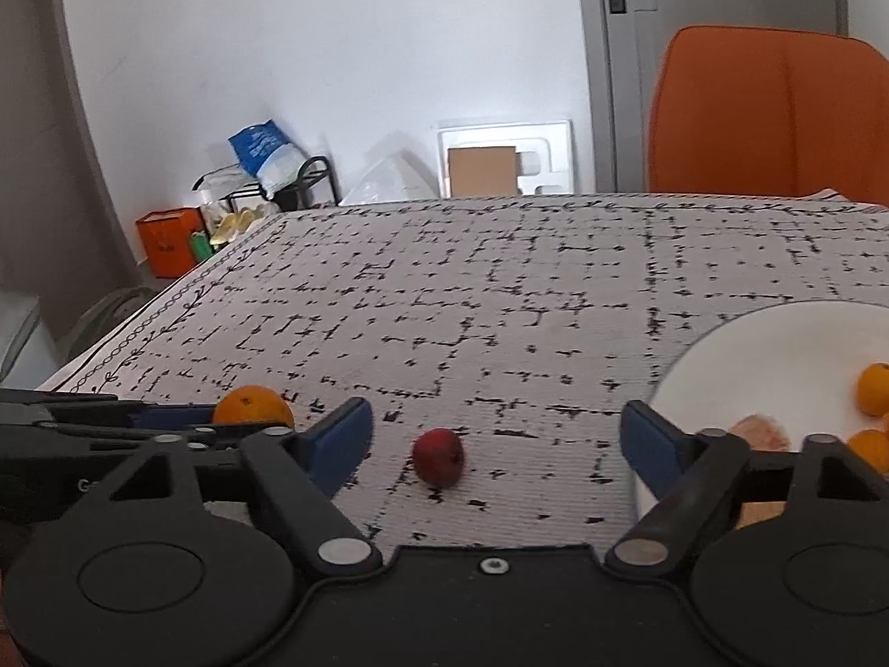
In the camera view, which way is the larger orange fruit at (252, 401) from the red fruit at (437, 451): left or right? left
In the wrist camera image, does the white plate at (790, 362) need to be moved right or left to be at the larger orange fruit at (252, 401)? left
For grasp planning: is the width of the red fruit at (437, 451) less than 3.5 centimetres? Yes
